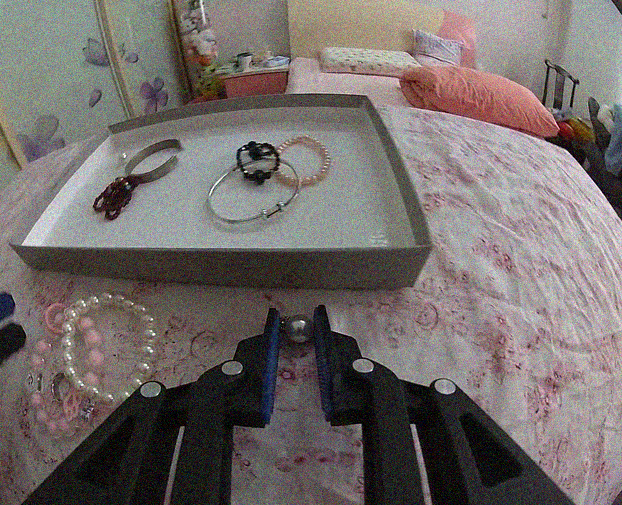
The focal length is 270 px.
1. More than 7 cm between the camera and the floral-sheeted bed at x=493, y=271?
yep
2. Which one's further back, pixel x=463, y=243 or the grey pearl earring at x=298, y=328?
pixel x=463, y=243
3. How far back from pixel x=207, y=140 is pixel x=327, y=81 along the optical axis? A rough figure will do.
~98 cm
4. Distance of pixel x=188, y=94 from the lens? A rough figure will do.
~177 cm
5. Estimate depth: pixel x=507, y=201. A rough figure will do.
~19 cm
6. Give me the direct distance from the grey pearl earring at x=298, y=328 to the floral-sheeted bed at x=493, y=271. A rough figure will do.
~13 cm
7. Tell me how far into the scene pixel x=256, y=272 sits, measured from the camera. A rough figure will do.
~12 cm
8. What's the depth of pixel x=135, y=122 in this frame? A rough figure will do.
~25 cm
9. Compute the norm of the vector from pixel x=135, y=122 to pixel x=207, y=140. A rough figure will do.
~12 cm
